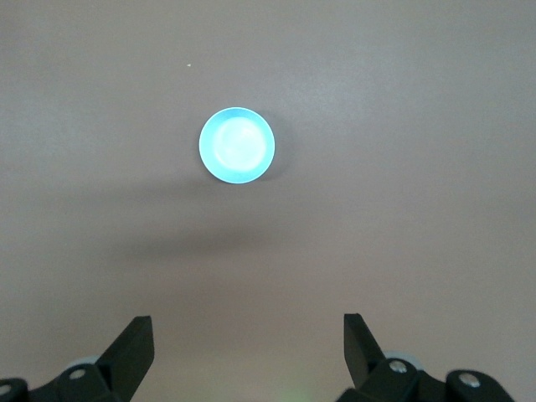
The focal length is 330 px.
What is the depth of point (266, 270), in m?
0.602
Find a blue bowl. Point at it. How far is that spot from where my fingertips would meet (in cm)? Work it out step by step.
Where the fingertips would meet: at (248, 320), depth ≈ 16.4 cm
Blue bowl: at (236, 145), depth ≈ 55.7 cm
Forward = object depth - fingertip depth = 55.7 - 16.4 = 39.3 cm
Right of the fingertips ≈ -4.7 cm
Down from the fingertips ≈ -15.8 cm
Total distance = √(forward² + right² + down²) = √(39.3² + (-4.7)² + (-15.8)²) = 42.6 cm
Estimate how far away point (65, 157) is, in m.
0.563
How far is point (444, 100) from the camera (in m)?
0.539
